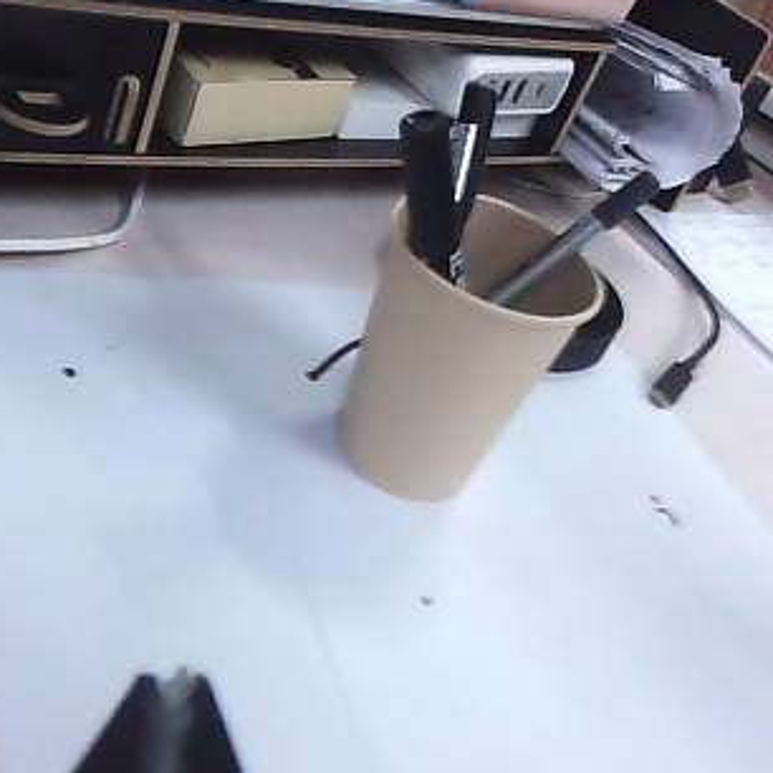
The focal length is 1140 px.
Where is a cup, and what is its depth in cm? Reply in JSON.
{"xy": [450, 365], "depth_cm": 37.4}
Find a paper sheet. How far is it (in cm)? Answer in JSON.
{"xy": [574, 658], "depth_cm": 37.0}
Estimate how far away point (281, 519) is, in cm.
38.3
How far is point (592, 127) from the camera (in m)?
0.60
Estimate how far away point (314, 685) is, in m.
0.33
